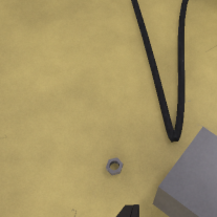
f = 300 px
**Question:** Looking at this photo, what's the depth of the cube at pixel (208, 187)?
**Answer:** Roughly 15.0 cm

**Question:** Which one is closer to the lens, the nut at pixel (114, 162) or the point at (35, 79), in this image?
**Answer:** The nut at pixel (114, 162)

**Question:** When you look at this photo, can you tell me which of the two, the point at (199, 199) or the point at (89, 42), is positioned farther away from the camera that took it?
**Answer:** The point at (89, 42)

